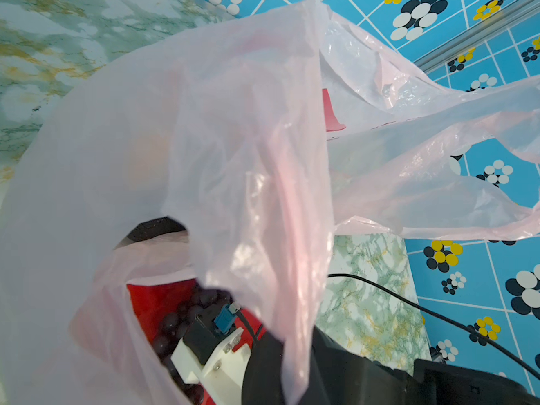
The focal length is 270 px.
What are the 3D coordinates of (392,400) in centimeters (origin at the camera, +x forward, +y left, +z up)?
(14.0, -5.9, -8.9)

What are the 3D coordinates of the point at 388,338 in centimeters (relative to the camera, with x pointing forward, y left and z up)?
(63.0, -26.3, -27.9)

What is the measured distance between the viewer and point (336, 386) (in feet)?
0.431

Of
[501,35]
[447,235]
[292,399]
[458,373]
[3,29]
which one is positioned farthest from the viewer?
[501,35]

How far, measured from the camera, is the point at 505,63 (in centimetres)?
63.3

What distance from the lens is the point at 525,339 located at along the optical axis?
63.0 cm

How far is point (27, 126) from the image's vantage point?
0.958 ft

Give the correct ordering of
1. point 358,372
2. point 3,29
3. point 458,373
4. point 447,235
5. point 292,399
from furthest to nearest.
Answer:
point 3,29
point 447,235
point 458,373
point 358,372
point 292,399

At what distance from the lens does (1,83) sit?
0.932 feet

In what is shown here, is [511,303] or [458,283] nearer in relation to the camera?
[511,303]

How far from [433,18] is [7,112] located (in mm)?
823

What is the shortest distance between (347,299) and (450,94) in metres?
0.446

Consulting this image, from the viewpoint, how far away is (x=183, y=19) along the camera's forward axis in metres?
0.444

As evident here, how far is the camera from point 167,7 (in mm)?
430

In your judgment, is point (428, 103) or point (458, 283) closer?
point (428, 103)

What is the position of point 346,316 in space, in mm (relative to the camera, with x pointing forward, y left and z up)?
(558, -150, -205)

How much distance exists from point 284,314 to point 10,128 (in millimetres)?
350

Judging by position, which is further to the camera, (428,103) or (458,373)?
(428,103)

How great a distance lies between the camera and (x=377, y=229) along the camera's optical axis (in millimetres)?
228

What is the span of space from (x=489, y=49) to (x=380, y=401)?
0.864 meters

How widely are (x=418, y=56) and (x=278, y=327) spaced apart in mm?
903

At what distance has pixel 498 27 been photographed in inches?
24.66

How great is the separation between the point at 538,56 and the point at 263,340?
87.5 centimetres
